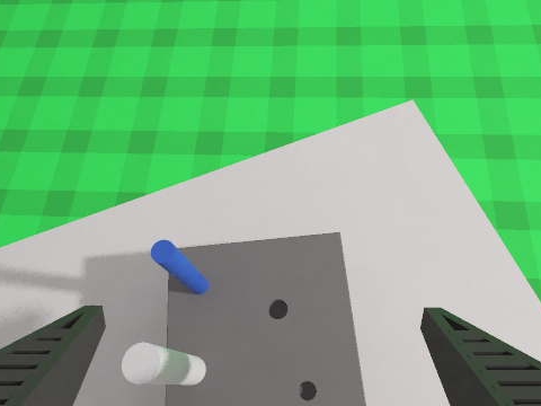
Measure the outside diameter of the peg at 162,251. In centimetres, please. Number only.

0.8

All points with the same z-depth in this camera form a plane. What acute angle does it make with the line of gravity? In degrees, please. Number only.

66

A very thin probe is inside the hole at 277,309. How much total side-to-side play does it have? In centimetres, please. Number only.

0.9

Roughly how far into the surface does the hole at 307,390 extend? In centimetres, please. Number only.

0.4

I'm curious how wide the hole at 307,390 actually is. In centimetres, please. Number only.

0.7

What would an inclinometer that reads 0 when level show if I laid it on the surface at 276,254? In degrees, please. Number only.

0

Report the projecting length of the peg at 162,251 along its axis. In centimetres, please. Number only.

5.2

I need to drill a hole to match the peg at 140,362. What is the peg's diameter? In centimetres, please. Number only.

1.1

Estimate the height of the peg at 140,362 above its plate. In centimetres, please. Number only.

5.9

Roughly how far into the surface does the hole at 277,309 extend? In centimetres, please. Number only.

0.6

